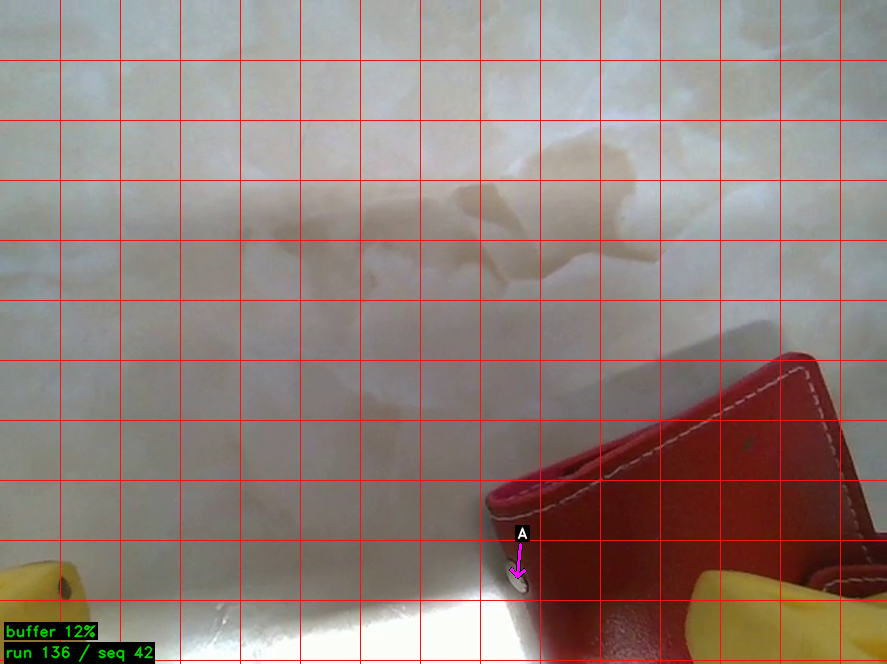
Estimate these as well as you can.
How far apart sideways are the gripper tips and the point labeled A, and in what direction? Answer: Right by 0.025 metres
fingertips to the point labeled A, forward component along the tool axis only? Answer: 0.019 metres
